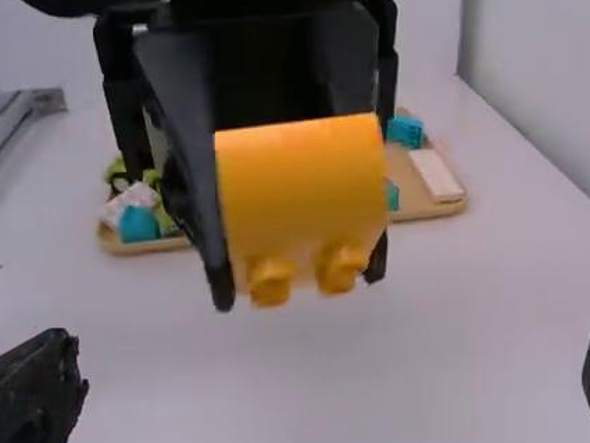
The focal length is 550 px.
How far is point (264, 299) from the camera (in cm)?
10.7
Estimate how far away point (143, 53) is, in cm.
15.4
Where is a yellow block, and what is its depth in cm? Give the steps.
Pixel: (300, 184)
Edges: (224, 221), (386, 201)
Apparent size = √((386 - 224)² + (221 - 201)²) = 163 px
Real size ≈ 3.0 cm
Distance from the camera = focal length × real size / apparent size = 550 × 3.0 / 163 = 10.1 cm
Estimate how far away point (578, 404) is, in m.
0.359
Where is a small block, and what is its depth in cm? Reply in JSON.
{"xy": [442, 184], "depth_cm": 57.5}
